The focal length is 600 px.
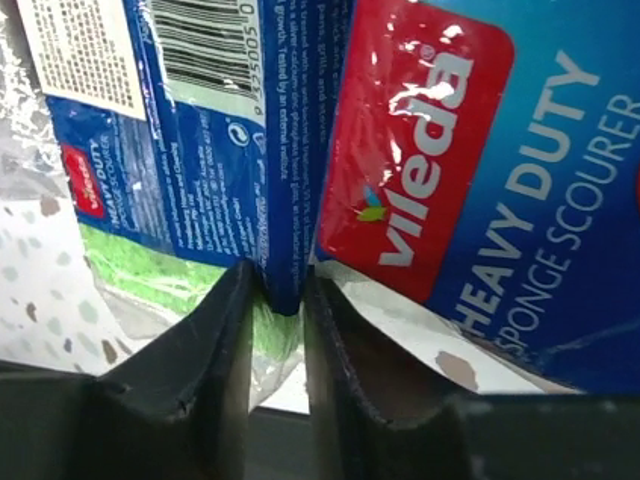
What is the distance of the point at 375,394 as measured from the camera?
2.91 inches

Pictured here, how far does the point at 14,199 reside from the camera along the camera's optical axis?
309mm

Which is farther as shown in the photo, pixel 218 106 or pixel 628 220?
pixel 218 106

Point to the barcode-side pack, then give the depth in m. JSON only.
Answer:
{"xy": [174, 64], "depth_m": 0.114}

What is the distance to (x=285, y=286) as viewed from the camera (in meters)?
0.137

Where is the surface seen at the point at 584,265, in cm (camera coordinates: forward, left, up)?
(8.8, -3.8, -0.4)

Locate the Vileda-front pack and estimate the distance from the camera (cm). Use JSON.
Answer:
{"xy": [515, 140], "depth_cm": 8.3}

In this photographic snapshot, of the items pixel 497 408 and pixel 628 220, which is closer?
pixel 497 408

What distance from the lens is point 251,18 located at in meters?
0.099

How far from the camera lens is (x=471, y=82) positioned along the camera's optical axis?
0.082m

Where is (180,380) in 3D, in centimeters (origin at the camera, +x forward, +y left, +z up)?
(7.8, 1.8, -1.8)

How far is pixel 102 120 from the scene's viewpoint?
0.135 meters

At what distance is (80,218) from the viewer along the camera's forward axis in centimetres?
16.3

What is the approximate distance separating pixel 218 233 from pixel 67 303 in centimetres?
23.8

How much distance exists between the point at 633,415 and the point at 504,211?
5.8 centimetres

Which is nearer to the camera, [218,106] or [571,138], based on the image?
[571,138]

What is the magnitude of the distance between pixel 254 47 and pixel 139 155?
0.155ft

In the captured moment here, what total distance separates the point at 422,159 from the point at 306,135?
2.9cm

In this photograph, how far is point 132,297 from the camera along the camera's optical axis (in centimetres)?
17.3
